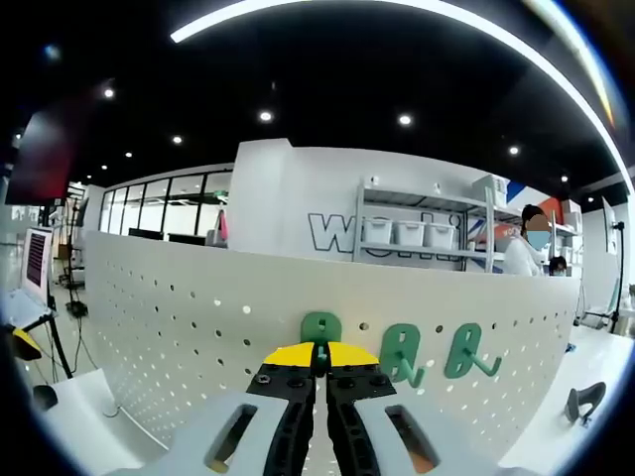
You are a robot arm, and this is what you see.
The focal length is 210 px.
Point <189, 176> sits 11 feet from the camera.
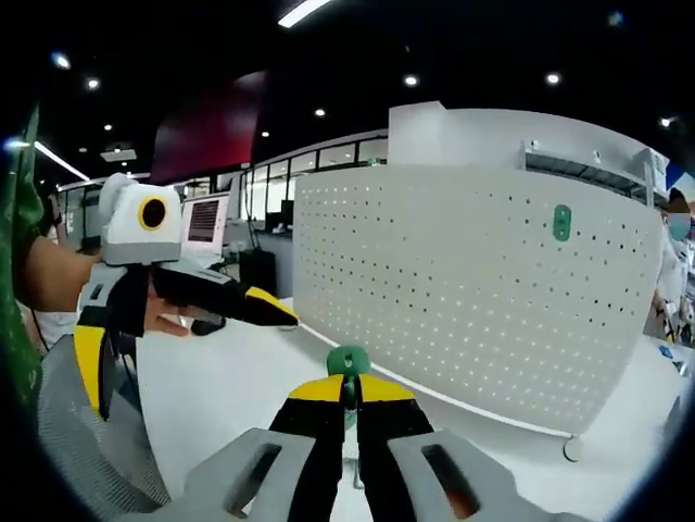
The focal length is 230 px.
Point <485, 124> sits 6 feet from the camera.
